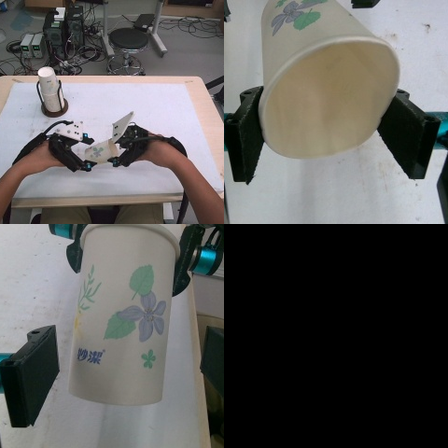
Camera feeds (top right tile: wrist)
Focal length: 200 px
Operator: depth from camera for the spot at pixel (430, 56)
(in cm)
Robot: 26.6 centimetres
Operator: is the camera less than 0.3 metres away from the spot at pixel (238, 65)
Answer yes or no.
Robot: yes
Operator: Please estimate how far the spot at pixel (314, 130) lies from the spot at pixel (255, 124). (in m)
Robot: 0.031 metres
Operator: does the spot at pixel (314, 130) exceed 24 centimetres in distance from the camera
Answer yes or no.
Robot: no
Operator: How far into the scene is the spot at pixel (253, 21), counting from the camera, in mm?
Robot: 222 millimetres
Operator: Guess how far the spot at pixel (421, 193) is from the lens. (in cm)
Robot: 22.1 centimetres
